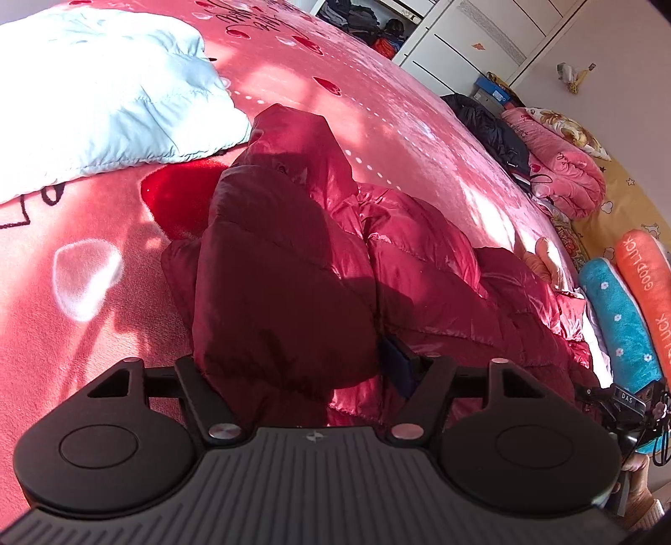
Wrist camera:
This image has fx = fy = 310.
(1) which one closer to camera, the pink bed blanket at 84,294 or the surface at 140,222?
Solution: Pretty sure it's the pink bed blanket at 84,294.
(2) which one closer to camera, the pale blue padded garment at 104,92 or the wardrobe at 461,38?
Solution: Pretty sure it's the pale blue padded garment.
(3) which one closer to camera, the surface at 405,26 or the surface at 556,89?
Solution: Pretty sure it's the surface at 556,89.
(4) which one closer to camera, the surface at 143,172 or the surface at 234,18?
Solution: Pretty sure it's the surface at 143,172.
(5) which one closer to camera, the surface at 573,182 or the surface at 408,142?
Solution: Pretty sure it's the surface at 408,142.
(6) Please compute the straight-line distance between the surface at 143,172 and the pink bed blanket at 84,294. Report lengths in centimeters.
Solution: It comes to 8.7 cm.
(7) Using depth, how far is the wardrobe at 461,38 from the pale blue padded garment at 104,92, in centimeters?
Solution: roughly 242.9 cm
